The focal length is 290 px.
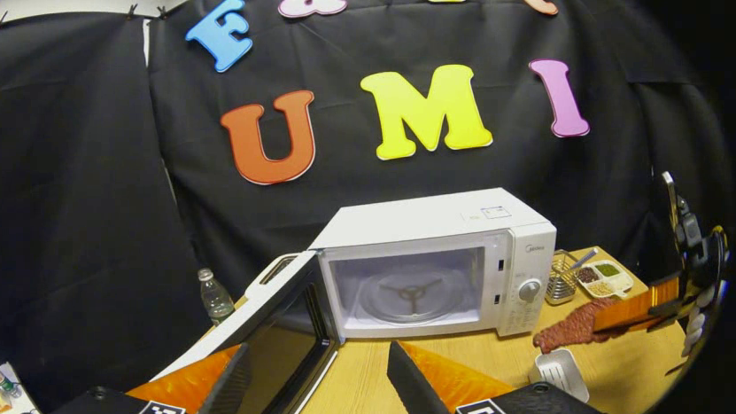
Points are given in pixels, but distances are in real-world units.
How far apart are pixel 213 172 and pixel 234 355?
2.637ft

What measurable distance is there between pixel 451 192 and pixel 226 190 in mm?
672

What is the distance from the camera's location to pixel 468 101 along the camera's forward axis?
2.451ft

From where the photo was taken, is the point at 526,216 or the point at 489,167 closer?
the point at 526,216

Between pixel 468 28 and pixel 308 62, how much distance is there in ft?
1.709

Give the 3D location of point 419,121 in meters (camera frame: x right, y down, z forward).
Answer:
(0.153, -0.276, 0.773)

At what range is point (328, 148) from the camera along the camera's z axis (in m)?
0.788

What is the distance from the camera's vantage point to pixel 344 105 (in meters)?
0.767

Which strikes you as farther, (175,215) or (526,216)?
(175,215)

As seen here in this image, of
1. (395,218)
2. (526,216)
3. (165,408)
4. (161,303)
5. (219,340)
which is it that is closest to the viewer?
(165,408)

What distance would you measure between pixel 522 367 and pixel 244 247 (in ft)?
2.769

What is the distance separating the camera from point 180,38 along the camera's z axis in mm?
686

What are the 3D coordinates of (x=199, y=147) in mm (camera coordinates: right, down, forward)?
(-515, -221, 753)

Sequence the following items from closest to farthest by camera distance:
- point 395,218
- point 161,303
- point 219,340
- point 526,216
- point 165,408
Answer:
1. point 165,408
2. point 219,340
3. point 526,216
4. point 395,218
5. point 161,303

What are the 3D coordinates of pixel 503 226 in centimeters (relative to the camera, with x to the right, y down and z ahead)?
(20.8, 3.0, 39.6)

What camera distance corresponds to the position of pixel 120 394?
0.154ft

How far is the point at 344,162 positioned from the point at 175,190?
0.568 m

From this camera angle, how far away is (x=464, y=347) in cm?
43.7

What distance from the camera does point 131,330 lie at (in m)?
0.546

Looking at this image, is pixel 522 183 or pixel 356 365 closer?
pixel 356 365

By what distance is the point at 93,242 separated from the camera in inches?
19.40

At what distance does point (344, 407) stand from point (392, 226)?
353 mm

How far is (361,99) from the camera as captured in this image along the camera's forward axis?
0.764m
